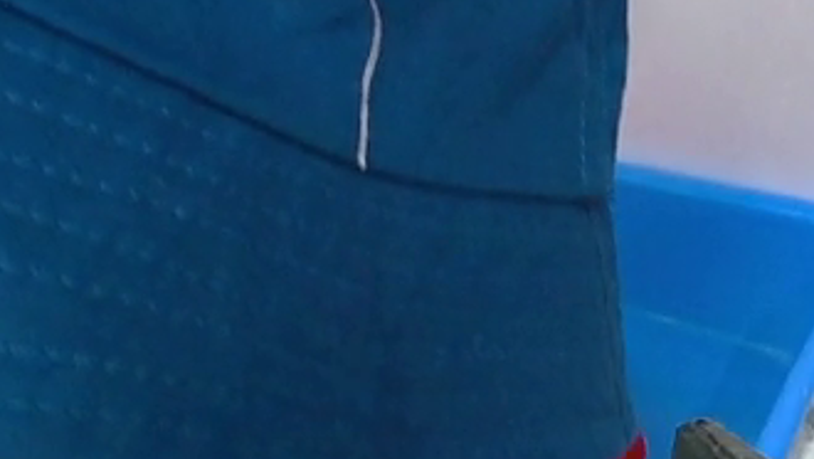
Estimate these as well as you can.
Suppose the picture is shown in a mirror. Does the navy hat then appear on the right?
yes
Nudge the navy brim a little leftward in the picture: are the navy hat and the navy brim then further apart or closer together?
further apart
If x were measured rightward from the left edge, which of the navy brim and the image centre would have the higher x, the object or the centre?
the centre
